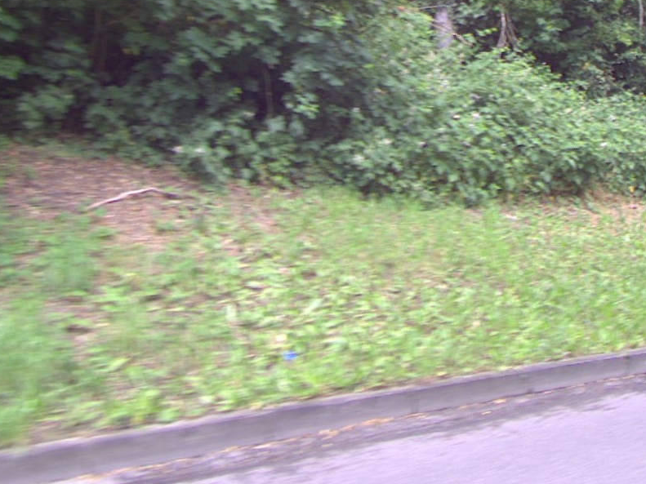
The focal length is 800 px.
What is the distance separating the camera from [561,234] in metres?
8.39

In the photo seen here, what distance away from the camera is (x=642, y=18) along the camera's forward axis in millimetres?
13557

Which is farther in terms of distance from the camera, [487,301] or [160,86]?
[160,86]

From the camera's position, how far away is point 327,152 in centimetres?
839

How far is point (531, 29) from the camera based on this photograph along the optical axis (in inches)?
523

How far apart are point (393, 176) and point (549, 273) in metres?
2.00

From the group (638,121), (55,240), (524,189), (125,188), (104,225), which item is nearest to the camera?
(55,240)

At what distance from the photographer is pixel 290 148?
8.24 m

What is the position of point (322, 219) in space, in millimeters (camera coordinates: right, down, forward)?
(-2, -206, 7250)

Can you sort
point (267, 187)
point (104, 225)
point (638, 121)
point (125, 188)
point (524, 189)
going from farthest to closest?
point (638, 121) → point (524, 189) → point (267, 187) → point (125, 188) → point (104, 225)

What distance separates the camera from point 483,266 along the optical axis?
7260 millimetres

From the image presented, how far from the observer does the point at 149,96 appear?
8.18m

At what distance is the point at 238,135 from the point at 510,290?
10.2 feet

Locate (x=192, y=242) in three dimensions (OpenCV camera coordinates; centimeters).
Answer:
(-100, -1, 623)

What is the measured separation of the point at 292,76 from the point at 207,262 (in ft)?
9.04

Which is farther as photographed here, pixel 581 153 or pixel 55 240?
pixel 581 153

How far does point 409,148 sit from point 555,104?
12.1 ft

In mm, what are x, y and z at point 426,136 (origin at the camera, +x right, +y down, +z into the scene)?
(1175, -1146, 9010)

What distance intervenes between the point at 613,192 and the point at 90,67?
6856 millimetres

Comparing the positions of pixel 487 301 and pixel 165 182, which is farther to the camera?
pixel 165 182

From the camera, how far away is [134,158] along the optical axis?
772cm

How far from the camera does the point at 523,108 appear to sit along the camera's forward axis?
9873mm

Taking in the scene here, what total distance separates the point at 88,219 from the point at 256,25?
99.6 inches
